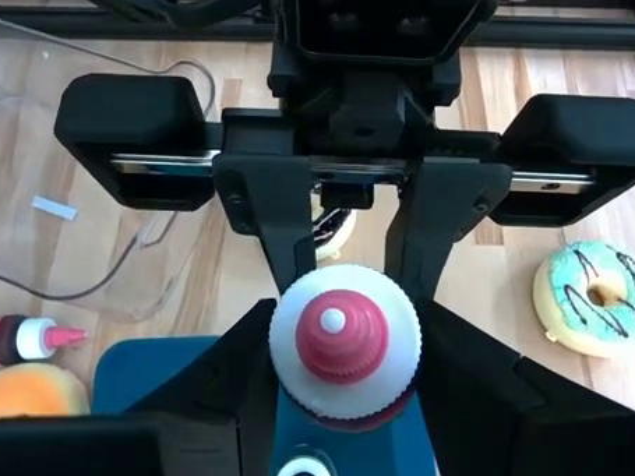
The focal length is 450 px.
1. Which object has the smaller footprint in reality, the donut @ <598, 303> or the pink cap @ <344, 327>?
the pink cap
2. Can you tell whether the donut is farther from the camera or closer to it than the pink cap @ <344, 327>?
farther
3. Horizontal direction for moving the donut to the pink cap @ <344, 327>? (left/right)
left
